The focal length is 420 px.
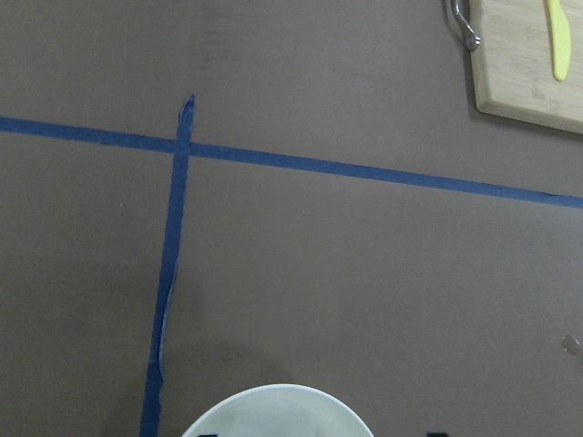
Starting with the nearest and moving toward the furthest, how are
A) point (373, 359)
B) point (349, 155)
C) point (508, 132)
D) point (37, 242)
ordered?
point (37, 242) < point (373, 359) < point (349, 155) < point (508, 132)

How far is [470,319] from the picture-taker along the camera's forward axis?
307 mm

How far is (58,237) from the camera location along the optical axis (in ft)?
0.81

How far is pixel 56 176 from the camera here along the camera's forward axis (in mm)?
255

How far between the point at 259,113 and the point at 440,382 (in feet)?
0.74

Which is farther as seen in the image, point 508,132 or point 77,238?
point 508,132

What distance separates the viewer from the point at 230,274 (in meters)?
0.27

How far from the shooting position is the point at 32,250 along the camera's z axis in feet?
0.79

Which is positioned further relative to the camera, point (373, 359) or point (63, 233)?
point (373, 359)

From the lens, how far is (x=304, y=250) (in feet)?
0.94

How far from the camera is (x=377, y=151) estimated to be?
321mm

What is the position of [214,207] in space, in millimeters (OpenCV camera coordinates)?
(-50, -9, 276)

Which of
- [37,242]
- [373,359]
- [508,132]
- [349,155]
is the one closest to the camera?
[37,242]

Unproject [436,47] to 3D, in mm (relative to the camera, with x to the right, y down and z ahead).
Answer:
(125, -150, 366)

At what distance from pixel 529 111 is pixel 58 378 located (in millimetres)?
392

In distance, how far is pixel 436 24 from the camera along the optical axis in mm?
373

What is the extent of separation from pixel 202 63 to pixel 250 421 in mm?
236

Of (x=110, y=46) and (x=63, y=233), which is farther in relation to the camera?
(x=110, y=46)

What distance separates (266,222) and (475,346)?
174 millimetres

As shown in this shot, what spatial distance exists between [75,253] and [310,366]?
157 mm

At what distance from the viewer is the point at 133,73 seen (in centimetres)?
28.5

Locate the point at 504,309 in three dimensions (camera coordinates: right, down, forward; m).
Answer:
(0.159, 0.066, 0.317)

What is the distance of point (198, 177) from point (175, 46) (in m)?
0.10
